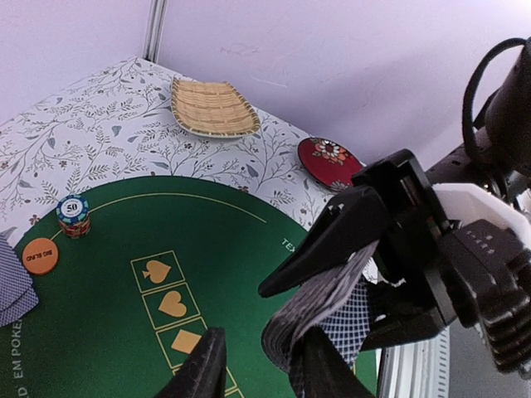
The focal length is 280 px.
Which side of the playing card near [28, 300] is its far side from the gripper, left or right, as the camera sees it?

left

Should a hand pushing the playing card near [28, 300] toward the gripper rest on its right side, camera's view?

no

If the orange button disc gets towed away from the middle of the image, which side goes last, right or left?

right

